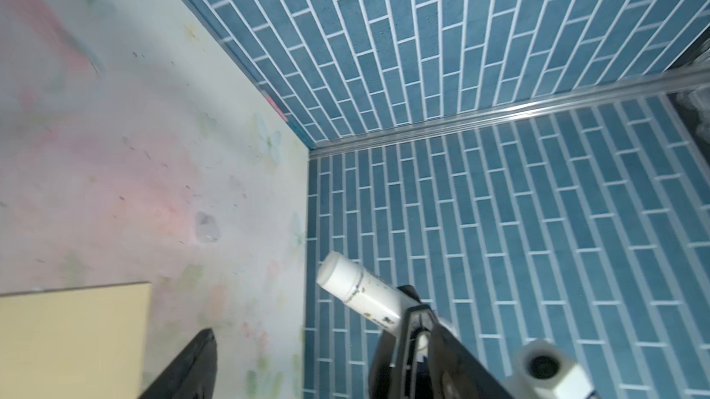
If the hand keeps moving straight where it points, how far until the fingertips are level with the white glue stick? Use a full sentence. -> The fingertips would come level with the white glue stick after a forward move of 0.064 metres.
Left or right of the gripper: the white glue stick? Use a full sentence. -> Horizontally, the white glue stick is offset from the gripper to the right.
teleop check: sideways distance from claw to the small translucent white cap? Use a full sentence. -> The side-to-side move that centers the gripper on the small translucent white cap is 0.015 metres right.
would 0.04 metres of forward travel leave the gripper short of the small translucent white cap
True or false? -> True
